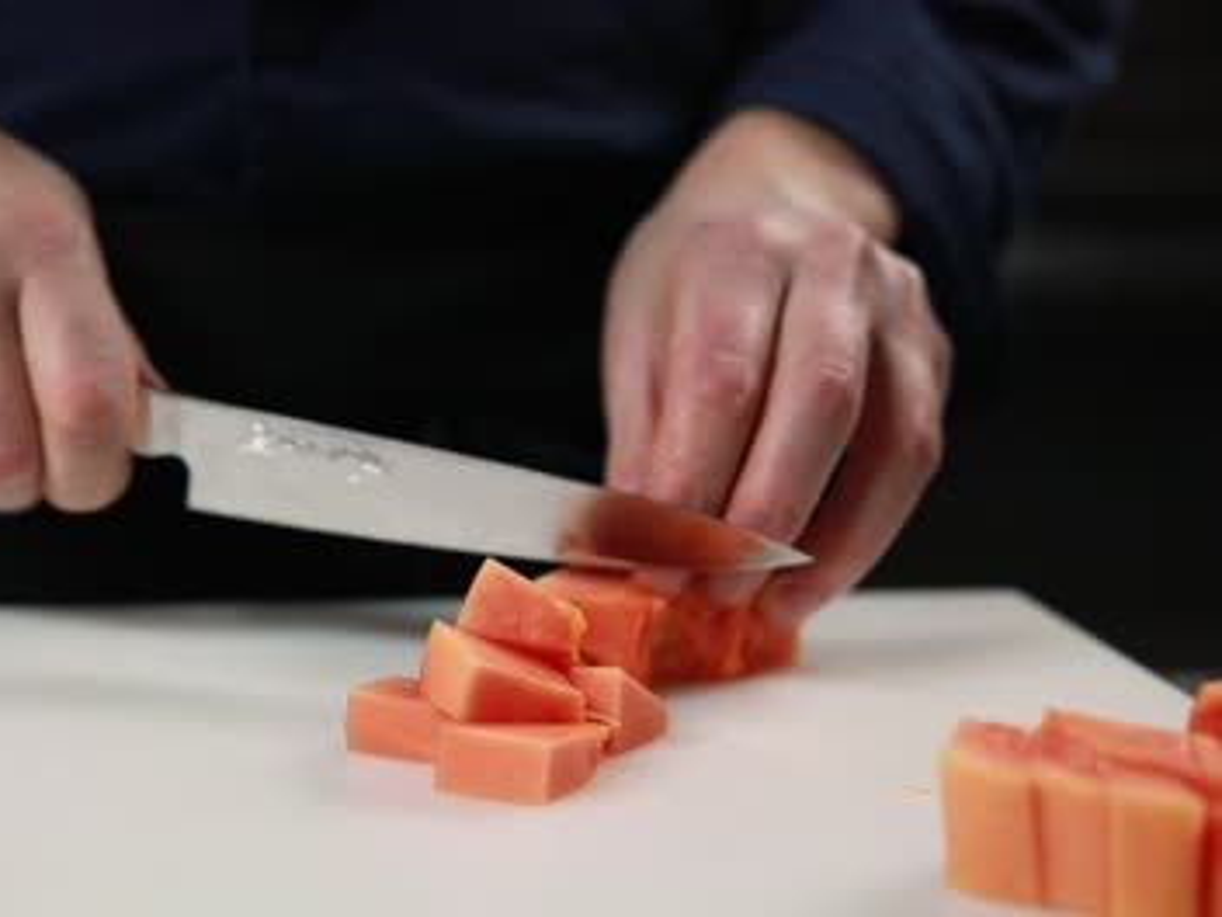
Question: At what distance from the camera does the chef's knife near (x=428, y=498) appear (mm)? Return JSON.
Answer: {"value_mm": 763}

